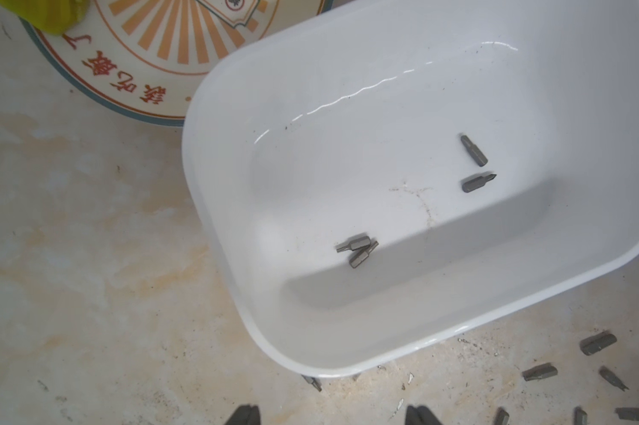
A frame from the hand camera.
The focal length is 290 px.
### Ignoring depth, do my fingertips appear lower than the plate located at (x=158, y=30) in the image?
Yes.

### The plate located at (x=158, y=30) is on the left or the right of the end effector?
Left!

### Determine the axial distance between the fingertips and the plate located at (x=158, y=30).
Approximately 16.5 centimetres.

